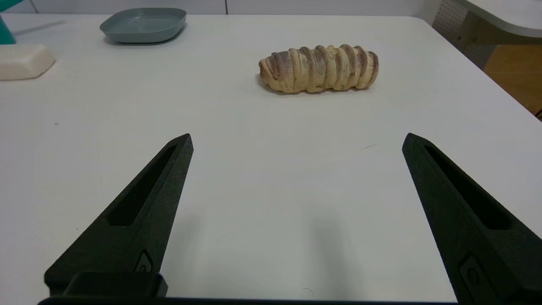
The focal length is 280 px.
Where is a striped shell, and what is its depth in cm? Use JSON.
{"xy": [319, 69], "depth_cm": 32.6}
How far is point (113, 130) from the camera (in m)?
0.294
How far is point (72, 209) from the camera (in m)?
0.221
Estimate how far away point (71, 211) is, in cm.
21.9
